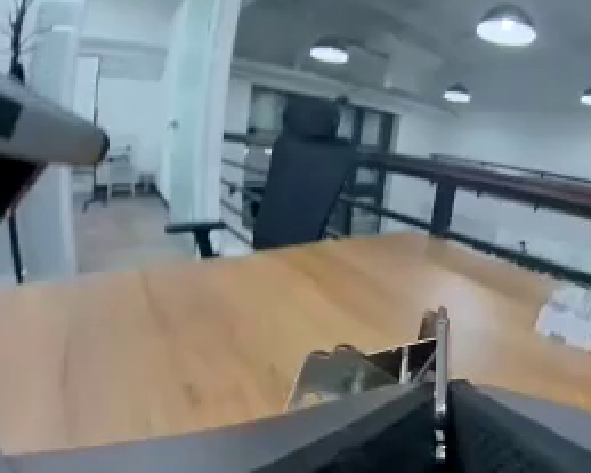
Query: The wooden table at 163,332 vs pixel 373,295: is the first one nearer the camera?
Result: Yes
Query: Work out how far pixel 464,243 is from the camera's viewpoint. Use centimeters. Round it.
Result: 106
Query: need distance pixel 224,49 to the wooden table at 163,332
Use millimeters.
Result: 2721
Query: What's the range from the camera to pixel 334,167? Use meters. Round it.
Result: 1.30
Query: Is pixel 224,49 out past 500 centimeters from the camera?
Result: No
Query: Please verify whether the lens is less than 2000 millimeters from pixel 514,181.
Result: Yes
